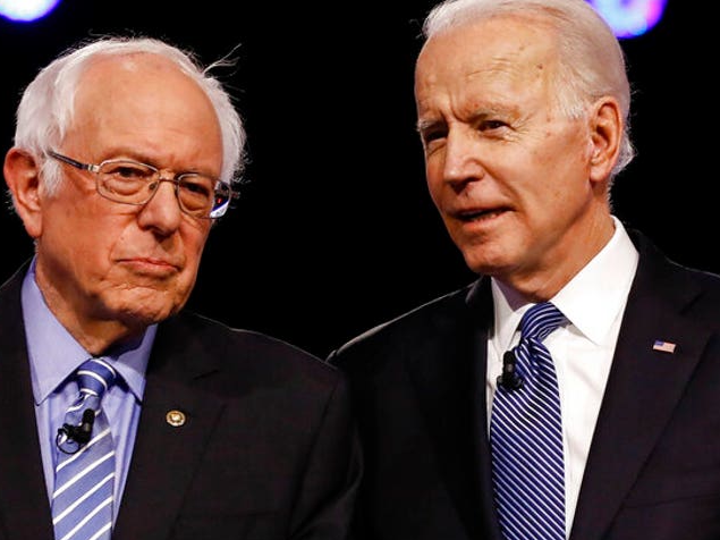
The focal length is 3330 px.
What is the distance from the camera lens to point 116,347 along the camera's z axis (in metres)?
5.28

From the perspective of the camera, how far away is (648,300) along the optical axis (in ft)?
18.0

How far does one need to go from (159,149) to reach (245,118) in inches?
236

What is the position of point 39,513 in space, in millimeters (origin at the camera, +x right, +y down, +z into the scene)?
(-465, 352, 4817)

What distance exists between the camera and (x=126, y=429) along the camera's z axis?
5.14 m

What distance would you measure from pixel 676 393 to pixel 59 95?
108 centimetres

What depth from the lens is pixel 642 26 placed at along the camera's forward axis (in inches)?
414

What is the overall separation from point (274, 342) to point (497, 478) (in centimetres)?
45

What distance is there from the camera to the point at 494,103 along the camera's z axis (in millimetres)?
5415

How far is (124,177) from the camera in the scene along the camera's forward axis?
5.15 m

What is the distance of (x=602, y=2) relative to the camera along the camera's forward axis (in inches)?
408

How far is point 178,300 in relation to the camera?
520 centimetres

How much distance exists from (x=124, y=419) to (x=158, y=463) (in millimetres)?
178

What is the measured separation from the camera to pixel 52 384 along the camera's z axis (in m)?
5.11

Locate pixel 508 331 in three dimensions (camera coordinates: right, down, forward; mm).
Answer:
(251, 105, 5640)

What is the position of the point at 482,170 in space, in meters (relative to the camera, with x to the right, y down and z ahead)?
(0.20, -0.16, 5.41)

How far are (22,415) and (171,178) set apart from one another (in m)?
0.46

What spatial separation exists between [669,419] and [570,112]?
0.59 metres
